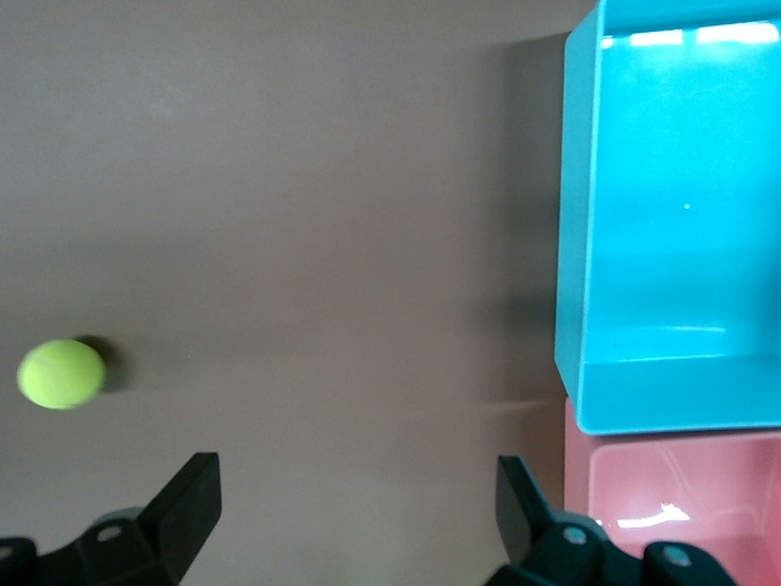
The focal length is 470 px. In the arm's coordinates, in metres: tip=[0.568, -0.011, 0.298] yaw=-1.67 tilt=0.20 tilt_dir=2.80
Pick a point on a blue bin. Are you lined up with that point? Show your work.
Blue bin: at (668, 311)
Going straight down, the gripper lands at: (393, 264)
Error right in the picture: about 0.261 m
Error up in the picture: about -0.046 m
Picture right, in the arm's axes = (cos(yaw), sin(yaw)) = (cos(-1.67), sin(-1.67)) = (-0.099, -0.995)
Picture up, in the arm's axes = (-sin(yaw), cos(yaw)) = (0.995, -0.099)
Move = error right * picture right + error up * picture up = 0.261 * (-0.099, -0.995) + (-0.046) * (0.995, -0.099) = (-0.072, -0.255) m
New position = tip + move = (0.568, -0.011) + (-0.072, -0.255) = (0.496, -0.266) m
Distance to move = sqrt((-0.072)^2 + (-0.255)^2) = 0.265 m
Lined up (within 0.02 m)? 0.265 >= 0.02, so no
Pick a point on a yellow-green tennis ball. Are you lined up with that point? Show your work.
Yellow-green tennis ball: at (61, 375)
Going straight down, the gripper lands at: (393, 264)
Error right in the picture: about -0.306 m
Error up in the picture: about -0.094 m
Picture right, in the arm's axes = (cos(yaw), sin(yaw)) = (cos(-1.67), sin(-1.67)) = (-0.099, -0.995)
Picture up, in the arm's axes = (-sin(yaw), cos(yaw)) = (0.995, -0.099)
Move = error right * picture right + error up * picture up = -0.306 * (-0.099, -0.995) + (-0.094) * (0.995, -0.099) = (-0.063, 0.314) m
New position = tip + move = (0.568, -0.011) + (-0.063, 0.314) = (0.505, 0.303) m
Distance to move = sqrt((-0.063)^2 + 0.314^2) = 0.320 m
Lined up (within 0.02 m)? 0.320 >= 0.02, so no
